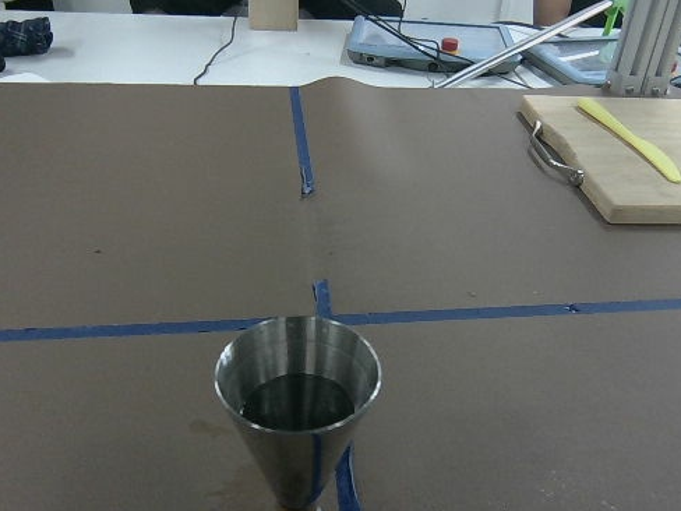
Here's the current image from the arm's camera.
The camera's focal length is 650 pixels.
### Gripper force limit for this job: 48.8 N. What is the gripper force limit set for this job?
The gripper force limit is 48.8 N.

### How far is the spot at pixel column 639, row 272 from the steel jigger @ column 296, row 404?
322 mm.

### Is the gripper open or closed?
Can't tell; no gripper fingers are clearly visible

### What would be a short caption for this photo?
Metal cup on a brown-covered table

### Tell me whether the steel jigger @ column 296, row 404 is closer to the camera than the spot at pixel column 332, row 38. Yes or no?
Yes.

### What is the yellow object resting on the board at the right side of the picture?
It is a yellow plastic-looking knife.

